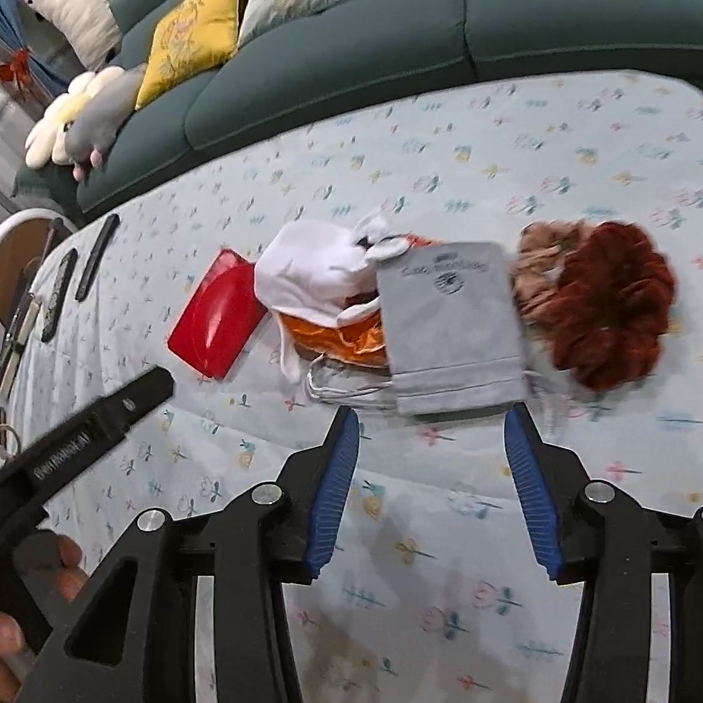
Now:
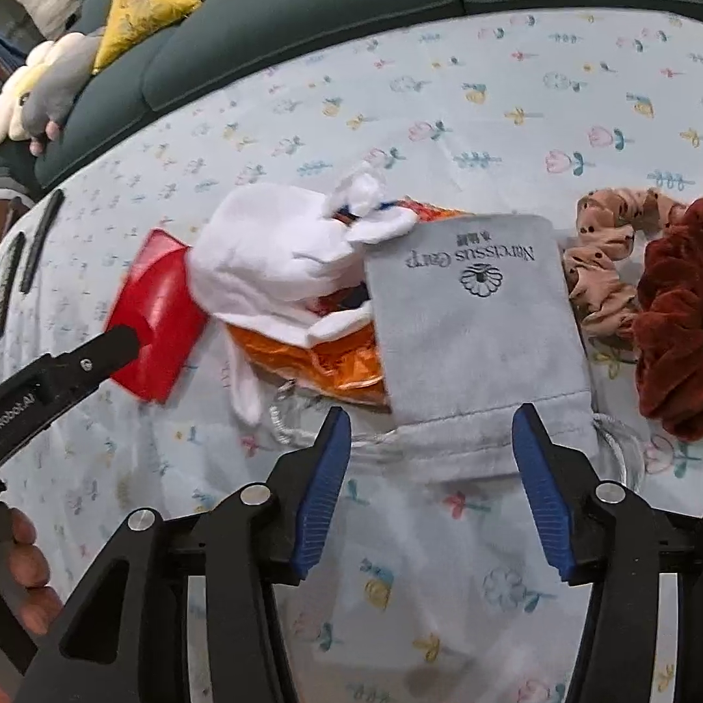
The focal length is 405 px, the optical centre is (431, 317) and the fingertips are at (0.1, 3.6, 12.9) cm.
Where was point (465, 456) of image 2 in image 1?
[436, 395]
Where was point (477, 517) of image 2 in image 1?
[446, 444]
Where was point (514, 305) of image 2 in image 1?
[471, 299]
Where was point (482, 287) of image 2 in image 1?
[450, 287]
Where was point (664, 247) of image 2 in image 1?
[574, 257]
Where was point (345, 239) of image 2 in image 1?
[363, 258]
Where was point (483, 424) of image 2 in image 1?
[448, 375]
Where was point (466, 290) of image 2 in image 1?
[438, 289]
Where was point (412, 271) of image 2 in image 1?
[405, 278]
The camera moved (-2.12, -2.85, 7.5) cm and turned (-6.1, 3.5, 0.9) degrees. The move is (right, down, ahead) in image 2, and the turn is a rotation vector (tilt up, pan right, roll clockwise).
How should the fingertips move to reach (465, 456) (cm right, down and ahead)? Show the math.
Same point in image 1: (436, 395)
Lens distortion: small
Without the rotation = (436, 395) rotated by (6.1, -3.5, -0.9) degrees = (412, 351)
Disparity in y = 351 − 456 = -105 px
Pixels from centre = 351 − 317 = 34 px
Depth = (focal length × move down − pixels from centre × move ahead) / disparity = (405 × (-2.85) − 34 × 7.5) / (-105) = (-1154.25 − 255) / (-105) = -1409.25 / (-105) = 13.4 cm
Right of the camera ≈ 1.2 cm
Down from the camera ≈ 4.8 cm
From the fingertips = (right, down, depth) − fingertips = (1.2, 4.8, 13.4) − (0.1, 3.6, 12.9) = (1.1, 1.2, 0.5) cm
If I closed now, would that point be between the fingertips? maybe
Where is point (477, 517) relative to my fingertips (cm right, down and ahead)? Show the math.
Same point in image 1: (446, 444)
Lens distortion: too large to triangulate
Estimated depth ≈ 13.5 cm
Right of the camera ≈ 1.7 cm
Down from the camera ≈ 7.4 cm
From the fingertips = (right, down, depth) − fingertips = (1.7, 7.4, 13.5) − (0.1, 3.6, 12.9) = (1.6, 3.8, 0.6) cm
If I closed now, would that point be between the fingertips? no
